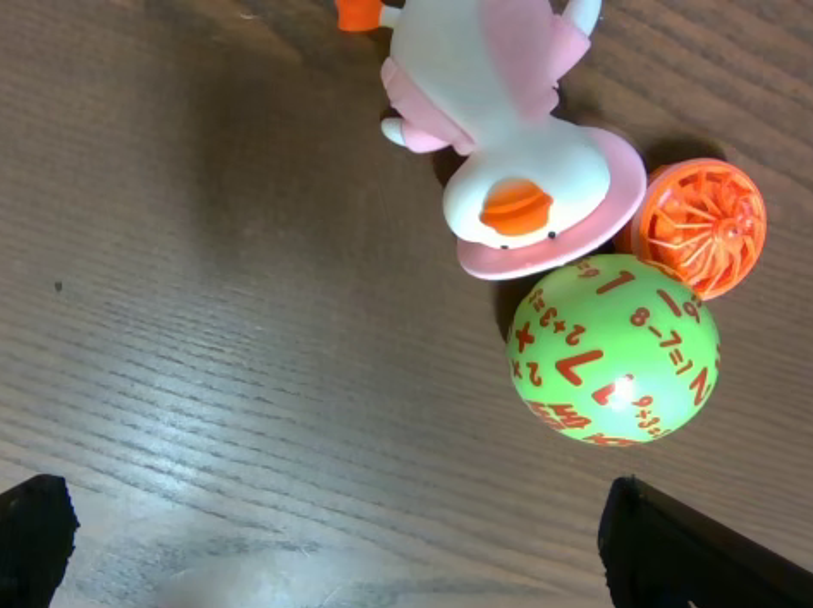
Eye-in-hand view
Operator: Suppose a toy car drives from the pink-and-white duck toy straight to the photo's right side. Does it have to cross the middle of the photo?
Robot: no
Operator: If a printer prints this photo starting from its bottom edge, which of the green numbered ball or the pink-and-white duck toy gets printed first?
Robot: the green numbered ball
